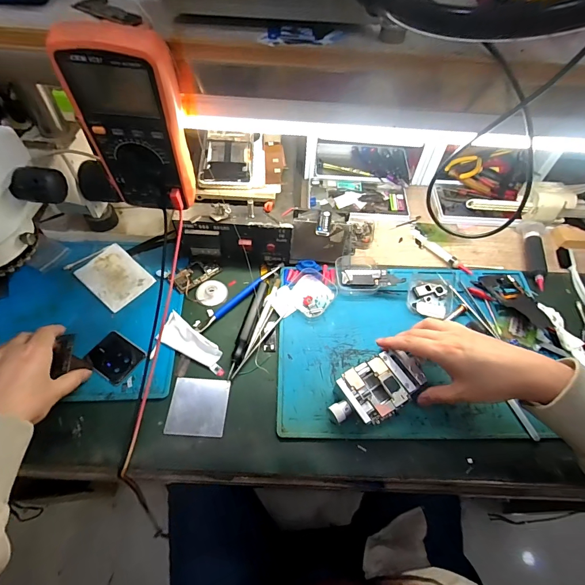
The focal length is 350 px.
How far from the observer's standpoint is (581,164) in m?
0.748

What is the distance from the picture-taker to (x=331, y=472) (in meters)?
0.390

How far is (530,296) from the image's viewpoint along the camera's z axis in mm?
525

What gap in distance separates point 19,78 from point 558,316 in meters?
0.717

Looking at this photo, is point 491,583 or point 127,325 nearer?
point 127,325

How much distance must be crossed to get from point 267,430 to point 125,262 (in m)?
0.326

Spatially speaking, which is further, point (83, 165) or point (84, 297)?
point (84, 297)

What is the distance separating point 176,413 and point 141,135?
0.302 meters

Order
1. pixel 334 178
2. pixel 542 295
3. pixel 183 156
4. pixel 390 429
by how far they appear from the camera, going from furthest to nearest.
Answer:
pixel 334 178, pixel 542 295, pixel 390 429, pixel 183 156

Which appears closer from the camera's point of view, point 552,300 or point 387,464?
point 387,464

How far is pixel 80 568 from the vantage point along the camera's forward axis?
3.010 feet

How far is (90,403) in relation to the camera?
416mm

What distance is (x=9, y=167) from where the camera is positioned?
0.305 m

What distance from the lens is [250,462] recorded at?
1.278 feet

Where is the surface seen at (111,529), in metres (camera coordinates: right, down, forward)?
(-0.488, 0.638, 0.944)

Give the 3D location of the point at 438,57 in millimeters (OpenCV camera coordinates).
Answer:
(132, -213, 317)

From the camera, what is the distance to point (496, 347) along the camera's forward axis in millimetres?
365

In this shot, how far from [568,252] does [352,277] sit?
363 millimetres

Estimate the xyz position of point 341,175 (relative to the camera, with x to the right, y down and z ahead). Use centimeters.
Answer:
(9.1, -21.9, 65.8)

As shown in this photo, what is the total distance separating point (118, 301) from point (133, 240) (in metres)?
0.104

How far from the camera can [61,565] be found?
0.917 m

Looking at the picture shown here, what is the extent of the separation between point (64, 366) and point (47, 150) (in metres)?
0.256

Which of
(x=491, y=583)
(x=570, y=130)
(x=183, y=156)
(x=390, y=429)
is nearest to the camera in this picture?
(x=183, y=156)
